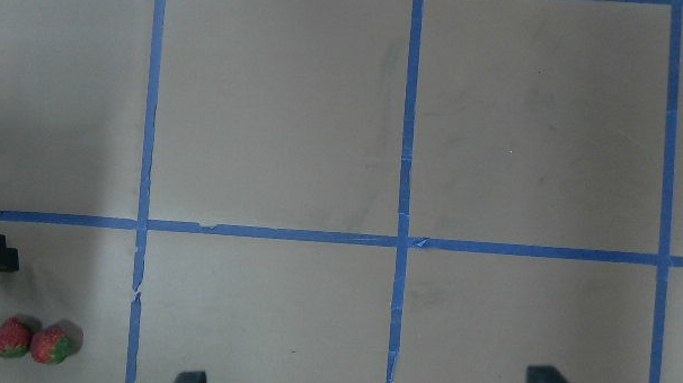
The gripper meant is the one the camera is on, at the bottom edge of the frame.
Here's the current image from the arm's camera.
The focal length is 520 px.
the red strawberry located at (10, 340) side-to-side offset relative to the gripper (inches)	11.7 left
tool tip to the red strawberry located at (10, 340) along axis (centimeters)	29.8
